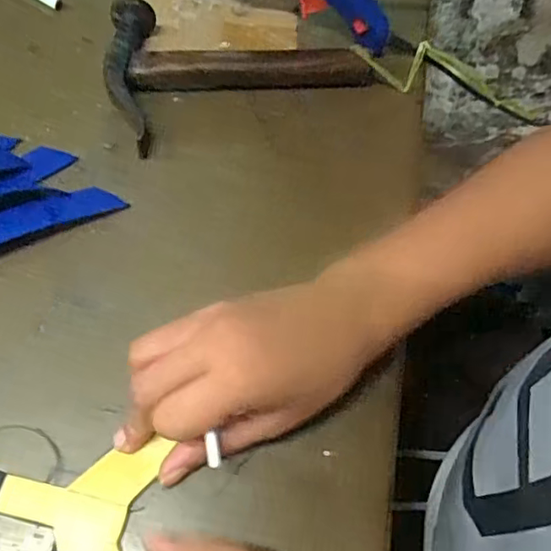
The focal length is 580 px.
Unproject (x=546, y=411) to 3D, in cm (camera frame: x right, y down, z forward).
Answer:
(12.0, 6.0, 27.1)

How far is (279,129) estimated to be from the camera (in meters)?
0.400

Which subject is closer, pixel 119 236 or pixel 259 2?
pixel 119 236

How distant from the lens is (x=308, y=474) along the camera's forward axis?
296 mm

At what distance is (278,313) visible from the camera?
268 millimetres

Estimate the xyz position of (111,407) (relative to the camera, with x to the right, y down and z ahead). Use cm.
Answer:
(-8.6, 6.9, 30.1)

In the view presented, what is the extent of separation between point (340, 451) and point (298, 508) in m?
0.034

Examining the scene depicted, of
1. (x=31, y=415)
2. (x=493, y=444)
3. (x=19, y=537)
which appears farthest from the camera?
(x=493, y=444)

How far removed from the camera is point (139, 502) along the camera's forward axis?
0.278m

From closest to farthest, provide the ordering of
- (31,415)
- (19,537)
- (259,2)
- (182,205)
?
1. (19,537)
2. (31,415)
3. (182,205)
4. (259,2)

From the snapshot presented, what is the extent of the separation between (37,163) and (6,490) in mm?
199

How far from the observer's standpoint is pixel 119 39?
15.34 inches

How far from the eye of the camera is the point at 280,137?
396 mm

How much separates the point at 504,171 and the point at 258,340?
17.1 centimetres

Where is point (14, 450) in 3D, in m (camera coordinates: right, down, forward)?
(-0.130, 0.087, 0.284)

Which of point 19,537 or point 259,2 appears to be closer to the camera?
point 19,537

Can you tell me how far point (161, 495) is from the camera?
280mm

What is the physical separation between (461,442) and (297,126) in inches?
9.24

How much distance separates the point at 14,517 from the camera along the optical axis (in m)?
0.268

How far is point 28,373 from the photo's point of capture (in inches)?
11.96

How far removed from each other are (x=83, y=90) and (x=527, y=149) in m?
0.292

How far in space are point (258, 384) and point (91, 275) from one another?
13.8 cm

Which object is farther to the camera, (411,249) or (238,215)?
(238,215)
